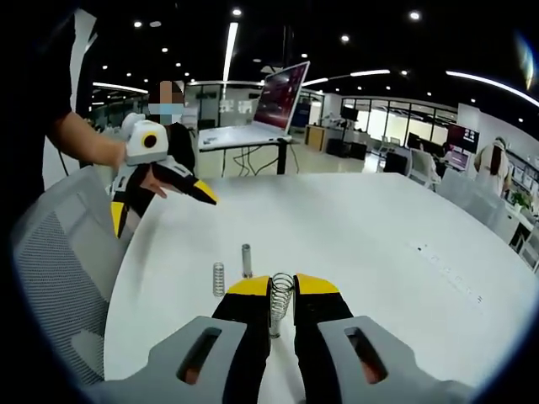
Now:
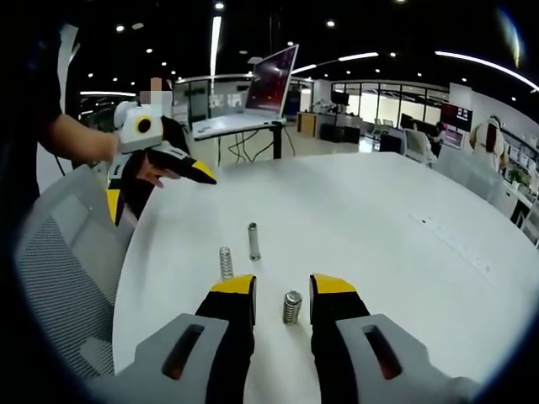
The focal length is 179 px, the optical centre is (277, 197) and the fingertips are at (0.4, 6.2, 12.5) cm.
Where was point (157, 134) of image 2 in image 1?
[163, 150]
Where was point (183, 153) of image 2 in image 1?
[186, 170]
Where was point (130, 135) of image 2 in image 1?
[136, 149]
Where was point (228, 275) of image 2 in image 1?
[219, 289]
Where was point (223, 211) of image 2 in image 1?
[222, 226]
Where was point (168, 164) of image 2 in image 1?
[172, 180]
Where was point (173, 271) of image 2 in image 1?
[169, 279]
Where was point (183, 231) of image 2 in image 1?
[181, 240]
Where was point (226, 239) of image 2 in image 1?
[222, 253]
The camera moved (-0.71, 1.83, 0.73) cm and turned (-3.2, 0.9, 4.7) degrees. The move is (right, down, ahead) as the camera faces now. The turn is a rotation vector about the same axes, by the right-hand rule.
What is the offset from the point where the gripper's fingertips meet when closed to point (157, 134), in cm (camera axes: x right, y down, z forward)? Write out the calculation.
Match in image 1: (163, 150)
Lens distortion: too large to triangulate
Depth by eye ~ 21.7 cm
Right of the camera ~ -18.3 cm
Down from the camera ~ -9.8 cm
Offset = (right, down, depth) - fingertips = (-18.3, -9.8, 21.7) - (0.4, 6.2, 12.5) = (-18.7, -16.0, 9.2) cm
Between the fingers? no
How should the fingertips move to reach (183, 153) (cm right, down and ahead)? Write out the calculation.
Match in image 1: (186, 170)
Lens distortion: too large to triangulate
Depth by eye ~ 25.4 cm
Right of the camera ~ -15.2 cm
Down from the camera ~ -7.2 cm
Offset = (right, down, depth) - fingertips = (-15.2, -7.2, 25.4) - (0.4, 6.2, 12.5) = (-15.6, -13.4, 12.9) cm
Between the fingers? no
